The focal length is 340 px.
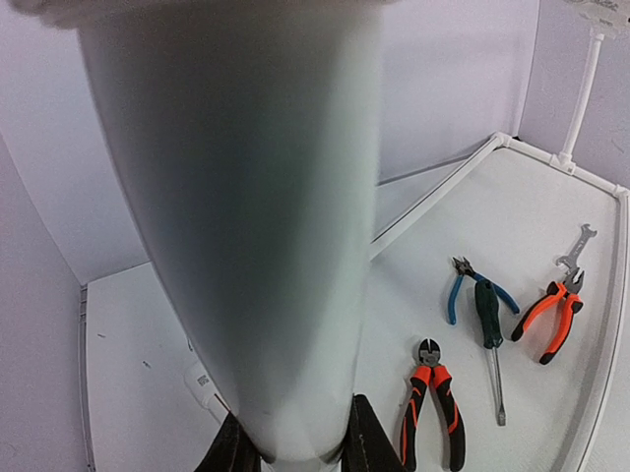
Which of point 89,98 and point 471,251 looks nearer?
point 89,98

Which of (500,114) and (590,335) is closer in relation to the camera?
(590,335)

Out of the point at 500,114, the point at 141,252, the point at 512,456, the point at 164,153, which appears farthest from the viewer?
the point at 500,114

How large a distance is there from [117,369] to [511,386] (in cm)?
48.0

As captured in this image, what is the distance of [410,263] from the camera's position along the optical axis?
474 millimetres

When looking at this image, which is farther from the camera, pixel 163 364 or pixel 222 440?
pixel 163 364

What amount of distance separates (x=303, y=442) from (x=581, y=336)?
0.481m

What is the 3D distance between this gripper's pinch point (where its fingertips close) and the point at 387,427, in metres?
0.269

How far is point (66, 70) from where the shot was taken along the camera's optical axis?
317 mm

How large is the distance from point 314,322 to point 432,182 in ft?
2.138

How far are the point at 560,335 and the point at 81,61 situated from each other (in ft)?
2.297

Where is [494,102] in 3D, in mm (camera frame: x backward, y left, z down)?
(-723, -485, -328)

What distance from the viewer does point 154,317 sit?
42.2 cm

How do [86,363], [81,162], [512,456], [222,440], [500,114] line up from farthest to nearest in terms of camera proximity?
[500,114], [81,162], [86,363], [512,456], [222,440]

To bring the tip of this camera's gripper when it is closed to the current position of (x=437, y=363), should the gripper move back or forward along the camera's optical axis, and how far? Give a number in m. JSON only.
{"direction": "forward", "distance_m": 0.243}

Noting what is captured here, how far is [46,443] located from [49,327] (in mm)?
160

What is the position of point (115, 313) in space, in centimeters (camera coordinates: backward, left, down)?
(-42.8, 27.6, 12.0)

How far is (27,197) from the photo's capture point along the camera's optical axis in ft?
1.211

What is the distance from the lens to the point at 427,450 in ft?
0.893

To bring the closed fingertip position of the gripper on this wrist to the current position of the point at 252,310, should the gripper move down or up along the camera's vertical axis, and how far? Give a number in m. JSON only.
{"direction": "up", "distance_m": 0.043}

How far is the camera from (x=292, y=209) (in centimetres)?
3.8

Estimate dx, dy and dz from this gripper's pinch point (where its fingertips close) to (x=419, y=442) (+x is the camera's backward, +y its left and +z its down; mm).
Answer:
(-188, -117, 161)

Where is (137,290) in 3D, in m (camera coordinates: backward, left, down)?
(-0.461, 0.254, 0.090)

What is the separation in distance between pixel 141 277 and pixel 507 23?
92.6 cm

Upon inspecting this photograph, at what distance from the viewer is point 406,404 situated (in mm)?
315

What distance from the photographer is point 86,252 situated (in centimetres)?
47.0

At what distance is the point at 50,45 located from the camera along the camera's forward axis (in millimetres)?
288
